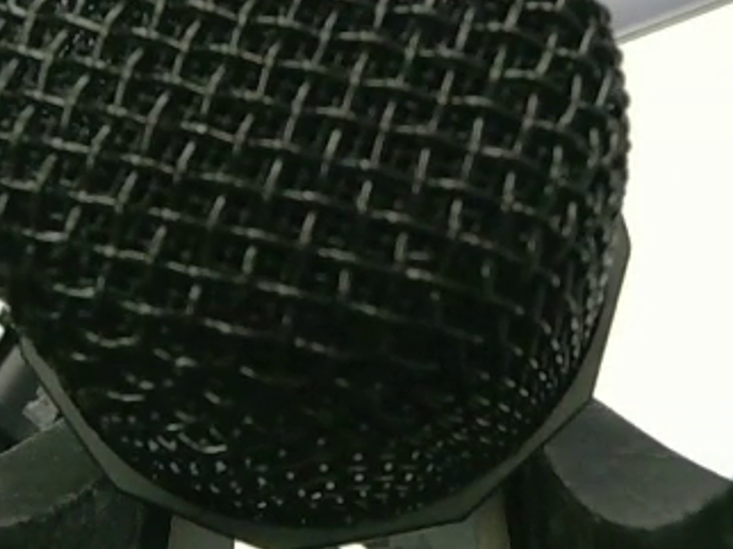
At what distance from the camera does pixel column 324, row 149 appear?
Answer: about 6.5 cm
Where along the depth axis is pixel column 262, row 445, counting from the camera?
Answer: about 7.1 cm
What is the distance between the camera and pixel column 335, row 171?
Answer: about 6.5 cm
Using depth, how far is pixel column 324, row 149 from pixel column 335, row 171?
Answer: about 0.2 cm
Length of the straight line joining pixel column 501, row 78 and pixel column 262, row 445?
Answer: about 3.4 cm
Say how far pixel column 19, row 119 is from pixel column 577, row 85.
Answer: about 4.3 cm
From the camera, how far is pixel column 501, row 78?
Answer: about 6.7 cm
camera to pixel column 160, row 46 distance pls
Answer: about 6.6 cm
